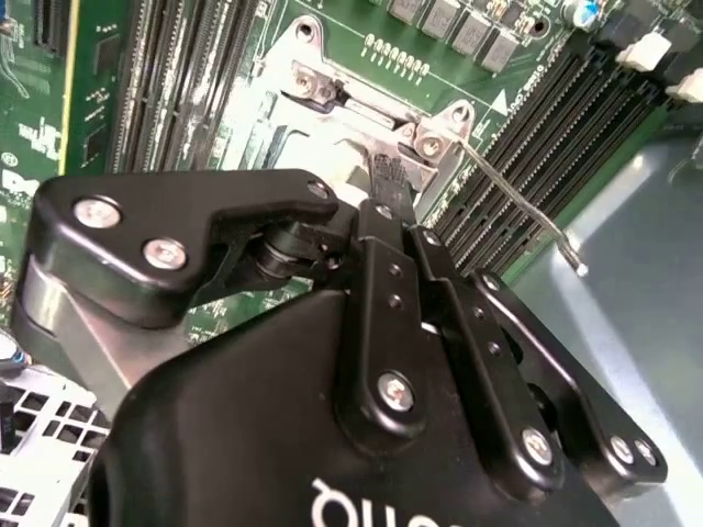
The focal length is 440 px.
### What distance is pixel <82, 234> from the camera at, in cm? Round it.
7 cm

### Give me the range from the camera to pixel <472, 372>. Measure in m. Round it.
0.08 m

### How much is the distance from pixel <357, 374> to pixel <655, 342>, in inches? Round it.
4 in

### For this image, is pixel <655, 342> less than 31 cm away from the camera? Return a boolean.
true

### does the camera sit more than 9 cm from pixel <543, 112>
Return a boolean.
true

